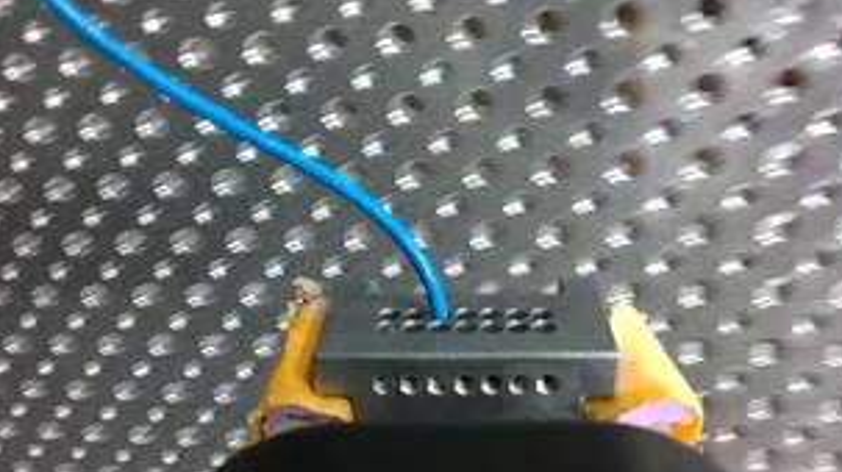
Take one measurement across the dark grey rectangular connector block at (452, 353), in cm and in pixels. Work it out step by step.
Physical size: about 4.0 cm
Opposite edges: (317, 355), (615, 351)
Size in pixels = sqrt((615 - 317)^2 + (355 - 351)^2) = 298 px
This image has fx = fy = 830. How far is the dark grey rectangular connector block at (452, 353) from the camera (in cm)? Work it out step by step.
Depth = focal length * physical size / size in pixels = 830 * 4.0 / 298 = 11.1 cm
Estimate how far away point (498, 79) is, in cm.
22.6
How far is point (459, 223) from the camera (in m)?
0.249
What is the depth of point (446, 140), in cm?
24.0
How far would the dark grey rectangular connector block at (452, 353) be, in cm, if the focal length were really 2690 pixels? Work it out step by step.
Depth = focal length * physical size / size in pixels = 2690 * 4.0 / 298 = 36.1 cm
